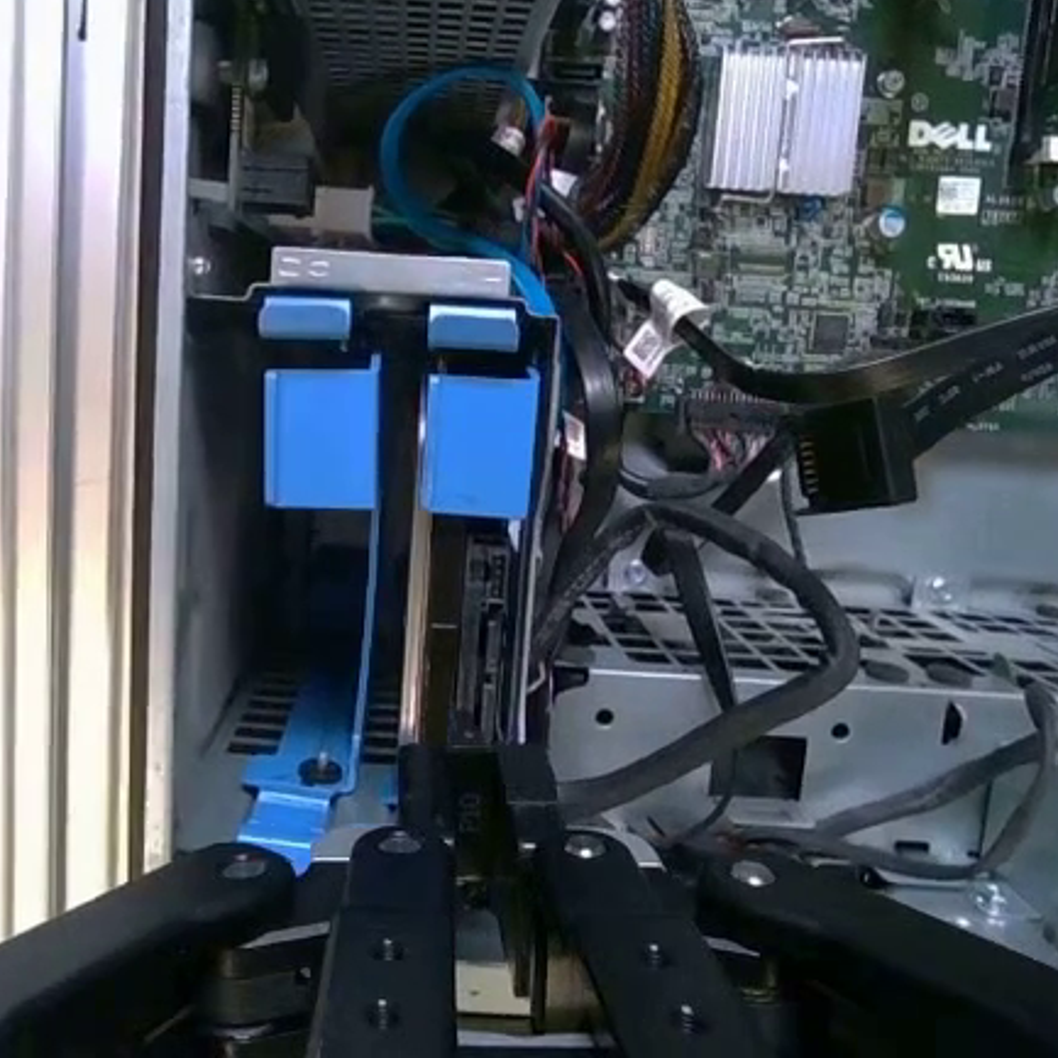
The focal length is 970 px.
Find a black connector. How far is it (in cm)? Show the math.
Pixel: (853, 445)
Endpoints: (850, 404), (862, 506)
Apparent size = √((862 - 850)² + (506 - 404)²) = 103 px
Real size ≈ 1.3 cm
Distance = focal length × real size / apparent size = 970 × 1.3 / 103 = 12.2 cm
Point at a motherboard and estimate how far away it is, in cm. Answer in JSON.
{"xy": [978, 216], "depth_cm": 30.3}
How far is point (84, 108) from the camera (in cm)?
32.7
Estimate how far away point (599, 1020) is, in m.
0.082
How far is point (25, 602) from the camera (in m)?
0.348
